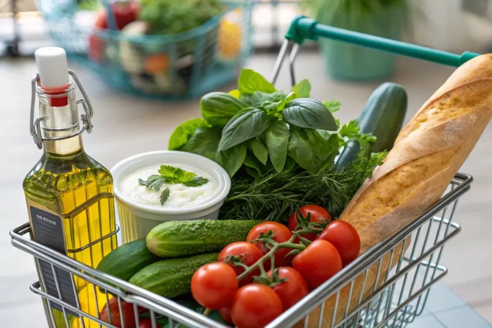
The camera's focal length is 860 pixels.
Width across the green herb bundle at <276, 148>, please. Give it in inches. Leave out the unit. 6.6
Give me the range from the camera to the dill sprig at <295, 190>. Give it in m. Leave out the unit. 0.755
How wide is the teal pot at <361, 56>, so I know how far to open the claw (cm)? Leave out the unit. 16.6
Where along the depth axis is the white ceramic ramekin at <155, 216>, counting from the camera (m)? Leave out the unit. 0.696
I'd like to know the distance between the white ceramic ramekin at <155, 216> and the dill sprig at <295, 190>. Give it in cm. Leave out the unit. 13.2
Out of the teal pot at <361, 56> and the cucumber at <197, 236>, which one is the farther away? teal pot
